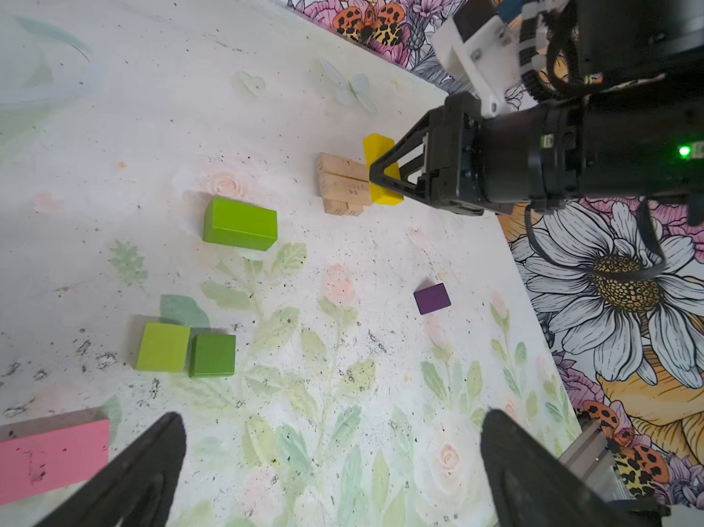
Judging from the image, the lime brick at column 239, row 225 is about 6.3 centimeters long.
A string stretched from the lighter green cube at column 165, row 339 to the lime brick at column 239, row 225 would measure 10.3 centimeters.
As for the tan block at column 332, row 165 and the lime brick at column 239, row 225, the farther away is the tan block.
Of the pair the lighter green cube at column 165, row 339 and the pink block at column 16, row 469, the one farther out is the lighter green cube.
